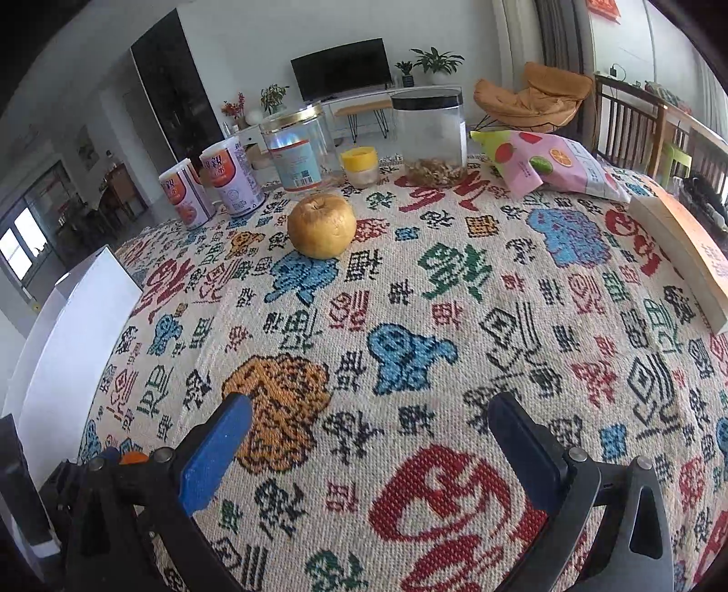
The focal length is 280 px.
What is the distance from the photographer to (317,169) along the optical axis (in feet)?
1.06

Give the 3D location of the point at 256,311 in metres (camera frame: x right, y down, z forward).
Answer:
(-0.098, -0.002, 0.234)

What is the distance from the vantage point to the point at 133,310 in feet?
0.98

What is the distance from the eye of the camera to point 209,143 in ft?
7.54

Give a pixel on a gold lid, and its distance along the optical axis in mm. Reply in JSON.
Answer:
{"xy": [291, 117], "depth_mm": 273}

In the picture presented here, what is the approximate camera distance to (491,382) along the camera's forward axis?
0.496 feet

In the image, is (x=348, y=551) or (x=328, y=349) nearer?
(x=348, y=551)

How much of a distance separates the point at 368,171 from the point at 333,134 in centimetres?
242.4

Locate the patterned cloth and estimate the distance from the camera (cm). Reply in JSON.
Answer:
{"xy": [455, 319], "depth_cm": 18.5}

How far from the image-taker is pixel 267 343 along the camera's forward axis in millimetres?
207

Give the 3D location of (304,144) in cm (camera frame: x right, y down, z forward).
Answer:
(-7.8, -20.9, 29.4)

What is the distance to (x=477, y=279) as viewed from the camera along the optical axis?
0.663 ft

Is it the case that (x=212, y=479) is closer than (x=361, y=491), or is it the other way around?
(x=212, y=479)

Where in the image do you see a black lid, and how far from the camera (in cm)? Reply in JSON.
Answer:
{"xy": [427, 99], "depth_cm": 22.9}

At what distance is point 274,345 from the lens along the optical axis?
20.4 centimetres

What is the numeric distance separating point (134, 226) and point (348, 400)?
409.9cm

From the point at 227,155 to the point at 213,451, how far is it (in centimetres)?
37.1

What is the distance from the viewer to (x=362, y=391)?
0.553ft

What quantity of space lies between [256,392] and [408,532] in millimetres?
134
